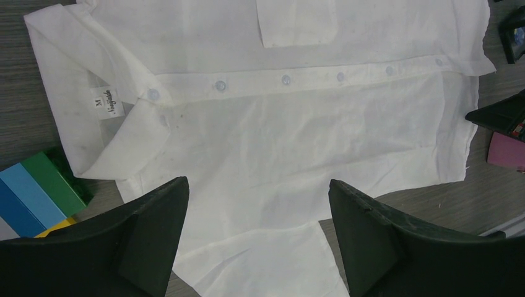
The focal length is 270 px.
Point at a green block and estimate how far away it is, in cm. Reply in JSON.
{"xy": [70, 196], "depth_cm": 25.3}
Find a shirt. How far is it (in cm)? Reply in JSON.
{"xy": [263, 97], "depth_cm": 33.4}
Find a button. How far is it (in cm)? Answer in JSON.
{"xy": [285, 80], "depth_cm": 34.1}
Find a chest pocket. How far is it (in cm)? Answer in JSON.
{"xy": [298, 21], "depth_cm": 33.6}
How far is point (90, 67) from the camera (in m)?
0.258
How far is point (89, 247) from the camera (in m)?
0.063
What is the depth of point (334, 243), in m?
0.418
